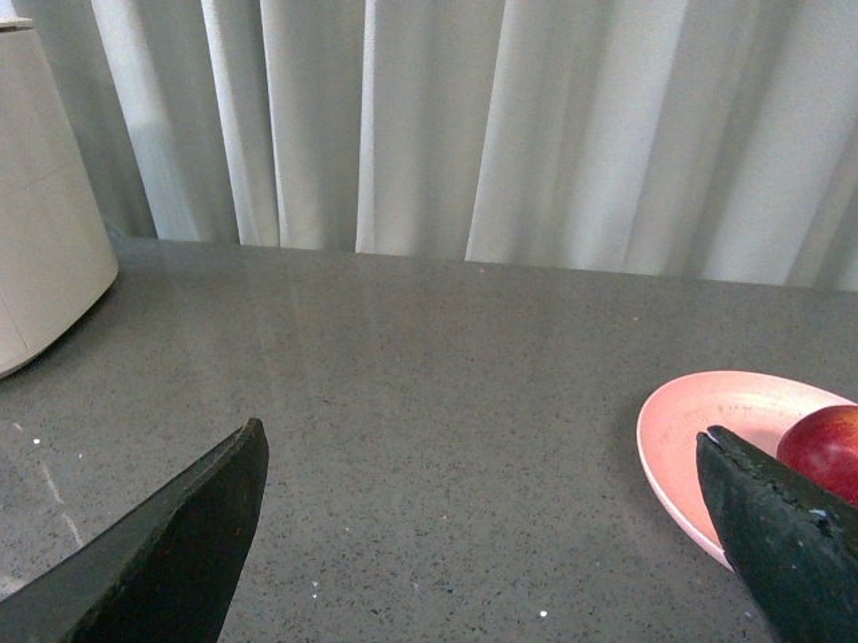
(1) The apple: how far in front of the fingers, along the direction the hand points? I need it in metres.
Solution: ~0.188 m.
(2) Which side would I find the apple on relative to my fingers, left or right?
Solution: Right.
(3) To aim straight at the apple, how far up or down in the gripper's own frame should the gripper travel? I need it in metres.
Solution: Down by 0.173 m.
